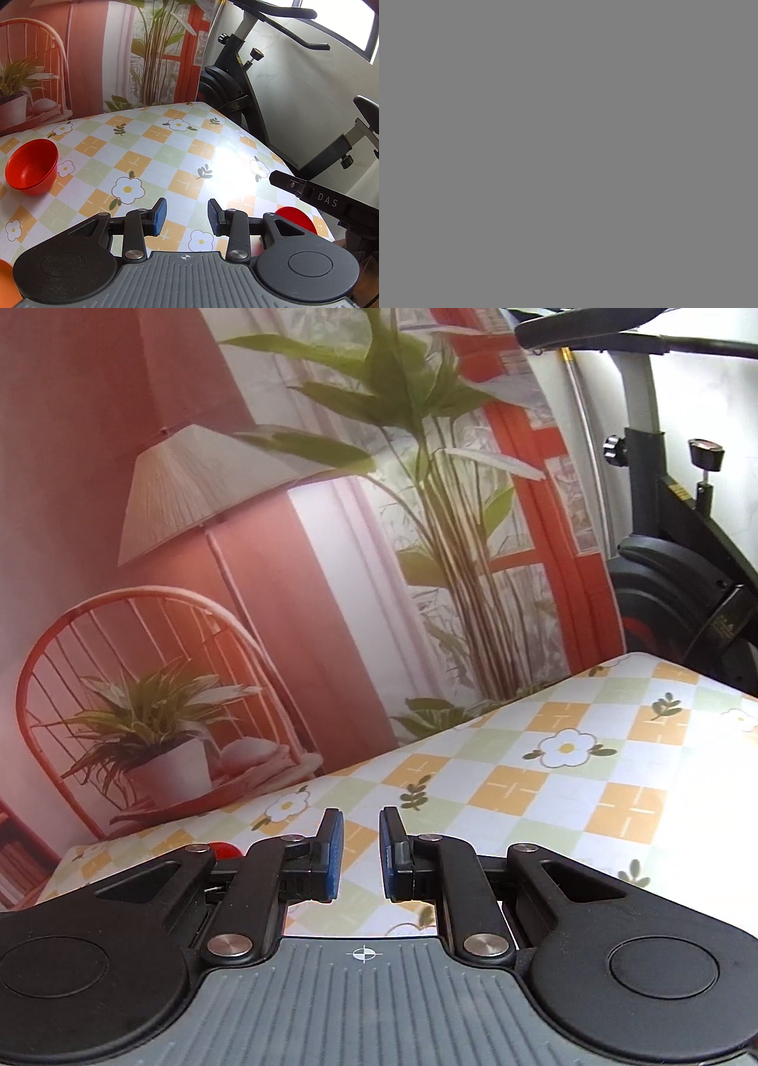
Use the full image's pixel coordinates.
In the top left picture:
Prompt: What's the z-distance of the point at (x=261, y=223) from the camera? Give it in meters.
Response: Depth: 0.090 m.

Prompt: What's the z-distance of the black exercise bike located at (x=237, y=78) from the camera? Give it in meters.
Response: Depth: 0.678 m.

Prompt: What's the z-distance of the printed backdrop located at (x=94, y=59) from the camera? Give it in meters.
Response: Depth: 0.421 m.

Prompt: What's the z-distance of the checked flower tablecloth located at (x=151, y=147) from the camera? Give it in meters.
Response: Depth: 0.383 m.

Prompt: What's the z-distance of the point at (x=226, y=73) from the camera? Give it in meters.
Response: Depth: 0.703 m.

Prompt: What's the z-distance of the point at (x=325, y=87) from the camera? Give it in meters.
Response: Depth: 0.599 m.

